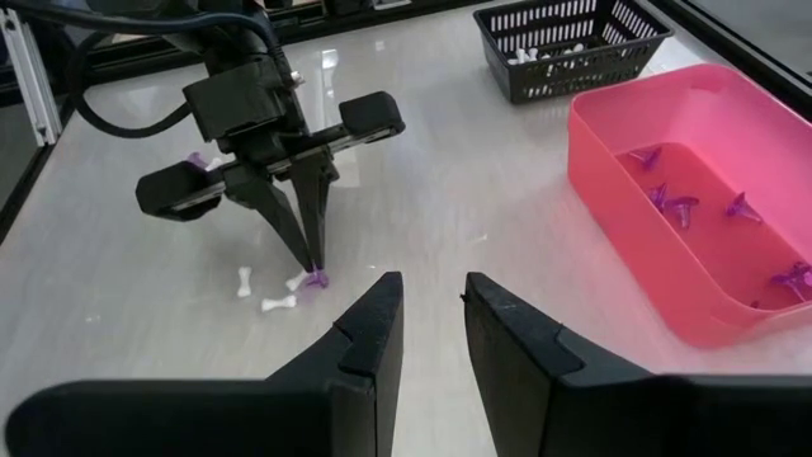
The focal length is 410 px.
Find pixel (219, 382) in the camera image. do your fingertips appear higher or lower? The fingertips are higher in the camera image.
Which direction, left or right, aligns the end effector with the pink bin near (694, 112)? Right!
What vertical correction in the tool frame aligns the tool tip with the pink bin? Nudge it 26 millimetres up.
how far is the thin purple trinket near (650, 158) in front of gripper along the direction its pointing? Looks like 240 millimetres.
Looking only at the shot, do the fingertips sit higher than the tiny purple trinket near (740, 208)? No.
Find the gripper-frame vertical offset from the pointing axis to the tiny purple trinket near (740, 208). Go 36 millimetres down.
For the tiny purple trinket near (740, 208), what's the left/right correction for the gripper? I'd say 231 millimetres right.
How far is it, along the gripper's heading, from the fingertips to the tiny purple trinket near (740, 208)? 184 millimetres from the fingertips.
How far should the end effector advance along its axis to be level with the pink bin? About 239 millimetres.
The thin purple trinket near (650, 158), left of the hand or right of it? It's right for the thin purple trinket near (650, 158).
